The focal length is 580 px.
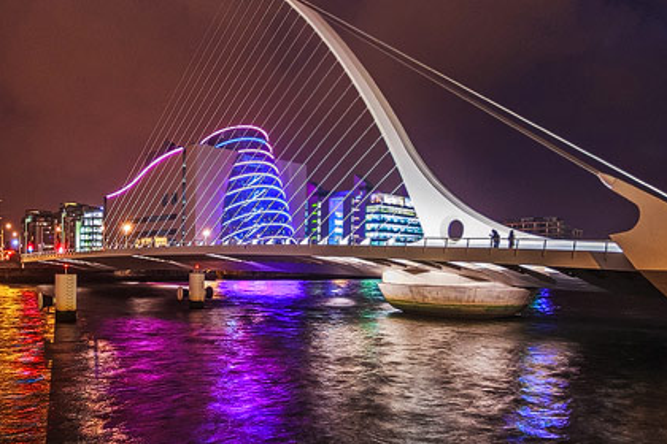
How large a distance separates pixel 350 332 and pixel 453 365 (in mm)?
8340

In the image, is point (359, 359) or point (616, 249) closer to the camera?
point (359, 359)

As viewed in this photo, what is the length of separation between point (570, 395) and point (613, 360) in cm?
642

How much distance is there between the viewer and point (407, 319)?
29.3 meters

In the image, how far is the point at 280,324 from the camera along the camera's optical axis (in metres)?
26.7

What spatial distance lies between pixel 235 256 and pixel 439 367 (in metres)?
22.4

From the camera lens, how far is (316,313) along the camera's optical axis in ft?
109

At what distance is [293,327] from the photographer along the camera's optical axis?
25.3 meters

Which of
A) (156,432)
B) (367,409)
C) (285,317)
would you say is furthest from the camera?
(285,317)

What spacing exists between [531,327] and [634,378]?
485 inches

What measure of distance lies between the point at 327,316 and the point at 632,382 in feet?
60.5

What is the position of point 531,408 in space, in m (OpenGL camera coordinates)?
(3.63, -3.50, -11.21)

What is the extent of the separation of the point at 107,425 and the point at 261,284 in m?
66.1

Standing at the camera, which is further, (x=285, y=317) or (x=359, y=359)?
(x=285, y=317)

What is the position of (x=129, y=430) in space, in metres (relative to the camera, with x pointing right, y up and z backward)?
(-3.13, -3.22, -8.45)

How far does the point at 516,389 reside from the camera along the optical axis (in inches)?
514

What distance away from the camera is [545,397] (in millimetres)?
12333

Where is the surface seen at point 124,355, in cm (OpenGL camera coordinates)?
(-610, -394, -1614)

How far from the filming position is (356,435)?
878 centimetres

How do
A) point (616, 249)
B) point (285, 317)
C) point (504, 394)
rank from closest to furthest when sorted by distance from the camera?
point (504, 394) < point (616, 249) < point (285, 317)

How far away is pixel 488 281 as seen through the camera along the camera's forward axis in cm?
2931

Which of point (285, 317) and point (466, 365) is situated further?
point (285, 317)

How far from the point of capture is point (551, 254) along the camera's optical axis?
23.2 m
